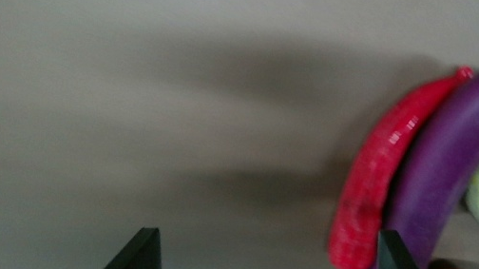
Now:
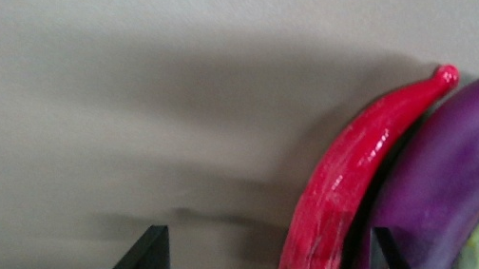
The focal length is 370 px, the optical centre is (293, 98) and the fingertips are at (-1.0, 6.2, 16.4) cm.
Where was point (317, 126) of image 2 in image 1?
[364, 111]
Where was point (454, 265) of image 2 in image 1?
[463, 197]
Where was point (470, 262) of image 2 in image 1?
[474, 193]
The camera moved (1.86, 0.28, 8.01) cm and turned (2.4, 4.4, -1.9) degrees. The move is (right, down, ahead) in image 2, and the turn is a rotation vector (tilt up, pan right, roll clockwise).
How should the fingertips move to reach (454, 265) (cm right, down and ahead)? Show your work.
Match in image 1: (463, 197)
Lens distortion: small
Without the rotation = (463, 197) rotated by (-2.4, -4.4, 1.9) degrees = (428, 215)
Disparity in y = 215 - 265 = -50 px
Pixels from centre = 215 - 98 = 117 px
Depth = (focal length · move down - pixels from centre · move ahead) / disparity = (370 · 0.28 - 117 · 8.01) / (-50) = (103.6 - 937.17) / (-50) = -833.57 / (-50) = 16.7 cm
Right of the camera ≈ 7.4 cm
Down from the camera ≈ 7.7 cm
Offset = (right, down, depth) - fingertips = (7.4, 7.7, 16.7) - (-1.0, 6.2, 16.4) = (8.4, 1.5, 0.3) cm
Between the fingers? no
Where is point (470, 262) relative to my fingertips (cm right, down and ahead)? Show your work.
Match in image 1: (474, 193)
Lens distortion: small
Without the rotation = (474, 193) rotated by (-2.4, -4.4, 1.9) degrees = (439, 212)
Disparity in y = 212 - 262 = -50 px
Pixels from centre = 212 - 98 = 114 px
Depth = (focal length · move down - pixels from centre · move ahead) / disparity = (370 · 0.28 - 114 · 8.01) / (-50) = (103.6 - 913.14) / (-50) = -809.54 / (-50) = 16.2 cm
Right of the camera ≈ 7.9 cm
Down from the camera ≈ 7.3 cm
Offset = (right, down, depth) - fingertips = (7.9, 7.3, 16.2) - (-1.0, 6.2, 16.4) = (8.9, 1.1, -0.2) cm
Between the fingers? no
